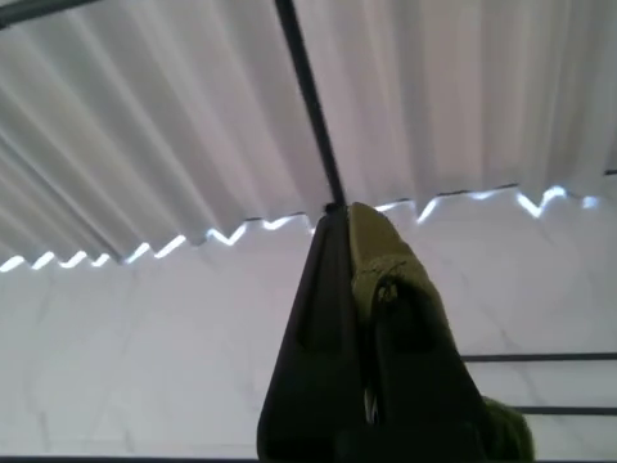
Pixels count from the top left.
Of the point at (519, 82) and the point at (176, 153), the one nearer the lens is the point at (519, 82).
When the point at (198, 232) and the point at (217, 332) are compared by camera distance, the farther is the point at (198, 232).
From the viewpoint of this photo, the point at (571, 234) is 1.36 m away.
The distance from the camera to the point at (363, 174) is 1.54 m.
